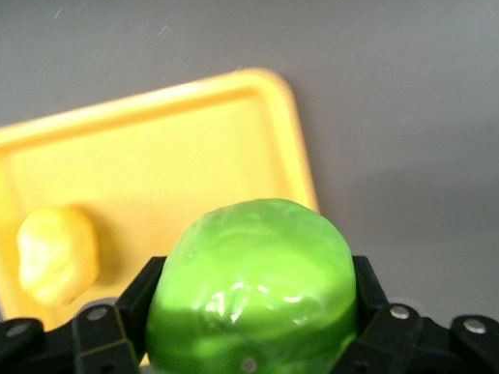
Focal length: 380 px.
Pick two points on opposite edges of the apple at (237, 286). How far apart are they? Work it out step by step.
True size ≈ 6.5 cm
Opposite edges: (157, 286), (356, 286)
Size in pixels = 356 - 157 = 199 px
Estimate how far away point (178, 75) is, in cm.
36.3
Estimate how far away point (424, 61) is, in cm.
35.3
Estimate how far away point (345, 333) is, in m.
0.114
